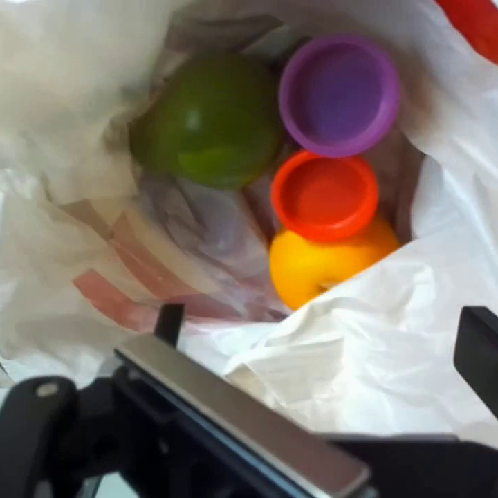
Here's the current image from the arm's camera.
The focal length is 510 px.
Depth reading at the dark green fruit at (207, 124)? Give it in centimetres.

22.6

Do you know how wide the purple cup at (338, 97) is? Give it in centimetres.

5.0

What's the 3D distance the orange fruit at (328, 265) to the small red cup at (325, 196)? Give it in centimetres.

3.8

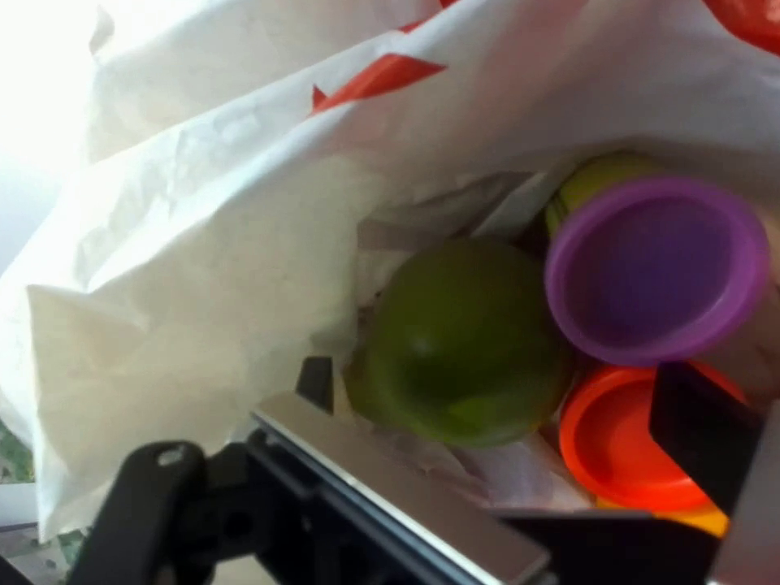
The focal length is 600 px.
Depth reading at the round green fruit? Give it in centimetres.

15.8

Do you know how wide the round green fruit is? Give it in centimetres.

5.9

What's the 3D distance the crinkled white bag at (200, 268) to the purple-lidded tub at (654, 271)? Give it in centimetres.

10.6

